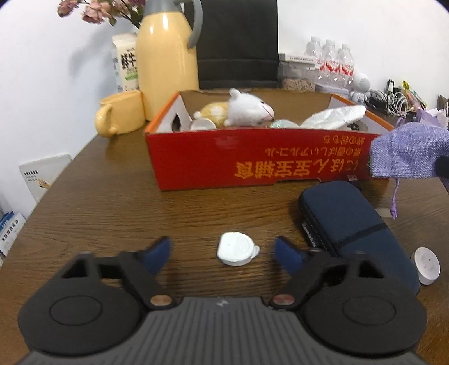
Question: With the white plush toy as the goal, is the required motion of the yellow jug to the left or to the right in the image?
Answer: right

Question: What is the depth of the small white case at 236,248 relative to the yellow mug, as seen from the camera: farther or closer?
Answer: closer

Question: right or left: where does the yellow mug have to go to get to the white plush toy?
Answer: right

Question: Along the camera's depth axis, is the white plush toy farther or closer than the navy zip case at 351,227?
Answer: farther

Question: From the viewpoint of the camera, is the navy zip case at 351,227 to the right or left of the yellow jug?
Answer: right

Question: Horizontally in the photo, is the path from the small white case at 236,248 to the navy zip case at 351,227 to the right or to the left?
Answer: right

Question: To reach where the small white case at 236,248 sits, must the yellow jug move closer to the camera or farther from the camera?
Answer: closer

